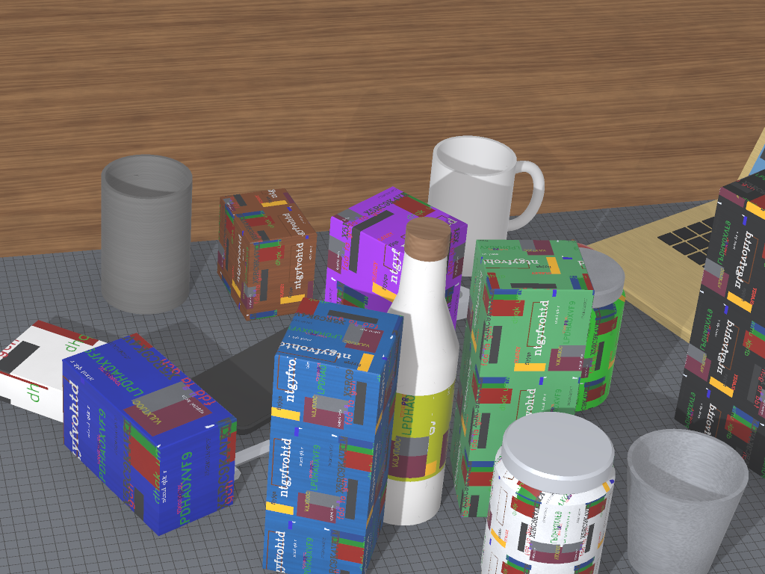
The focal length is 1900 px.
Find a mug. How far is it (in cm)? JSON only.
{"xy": [480, 188], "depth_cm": 161.1}
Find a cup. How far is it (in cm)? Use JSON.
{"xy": [675, 522], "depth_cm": 129.1}
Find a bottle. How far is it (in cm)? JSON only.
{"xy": [422, 377], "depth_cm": 129.6}
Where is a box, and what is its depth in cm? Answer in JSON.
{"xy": [516, 351], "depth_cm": 130.2}
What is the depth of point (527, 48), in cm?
383.3
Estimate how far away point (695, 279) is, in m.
1.660
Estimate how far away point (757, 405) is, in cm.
142.7
